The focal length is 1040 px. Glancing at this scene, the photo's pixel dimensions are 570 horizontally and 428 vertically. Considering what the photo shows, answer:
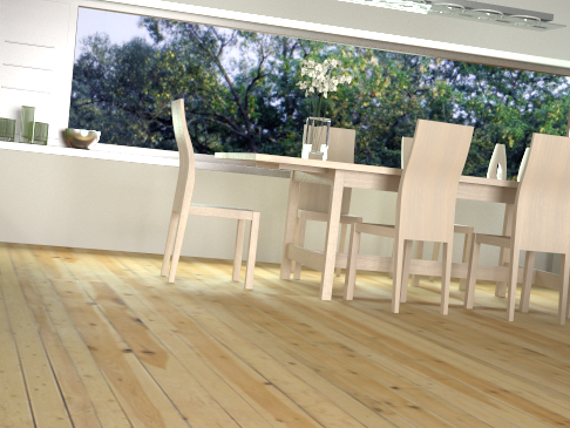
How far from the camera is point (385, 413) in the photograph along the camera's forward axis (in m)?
3.01

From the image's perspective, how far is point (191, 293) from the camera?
5.36 meters

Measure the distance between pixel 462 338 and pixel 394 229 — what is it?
0.92m

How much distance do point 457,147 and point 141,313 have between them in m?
2.03

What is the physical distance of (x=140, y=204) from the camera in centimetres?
742

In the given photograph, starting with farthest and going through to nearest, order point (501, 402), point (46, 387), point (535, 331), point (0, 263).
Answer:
1. point (0, 263)
2. point (535, 331)
3. point (501, 402)
4. point (46, 387)

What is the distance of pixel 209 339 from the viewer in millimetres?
3987

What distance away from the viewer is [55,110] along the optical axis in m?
7.57

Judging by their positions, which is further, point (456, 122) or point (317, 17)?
point (456, 122)

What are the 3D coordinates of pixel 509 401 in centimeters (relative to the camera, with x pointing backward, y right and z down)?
(-339, 73, 61)

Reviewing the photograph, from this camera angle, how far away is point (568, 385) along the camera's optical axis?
382cm

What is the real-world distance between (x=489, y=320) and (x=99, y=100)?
3.57m

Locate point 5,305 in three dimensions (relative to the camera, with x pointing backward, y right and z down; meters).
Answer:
(-4.30, -1.17, 0.38)

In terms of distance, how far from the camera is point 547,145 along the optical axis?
5.59m

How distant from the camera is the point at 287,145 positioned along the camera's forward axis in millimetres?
8163

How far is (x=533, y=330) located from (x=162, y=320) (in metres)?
2.06

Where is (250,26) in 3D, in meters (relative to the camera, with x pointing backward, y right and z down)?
(-7.98, -0.26, -1.43)

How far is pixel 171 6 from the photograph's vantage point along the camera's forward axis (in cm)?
758

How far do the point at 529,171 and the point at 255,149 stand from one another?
2937mm

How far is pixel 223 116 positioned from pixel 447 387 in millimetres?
4784

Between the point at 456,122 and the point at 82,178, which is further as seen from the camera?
the point at 456,122

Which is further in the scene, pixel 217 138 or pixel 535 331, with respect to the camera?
pixel 217 138

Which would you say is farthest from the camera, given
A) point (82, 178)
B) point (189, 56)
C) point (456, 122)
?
point (456, 122)
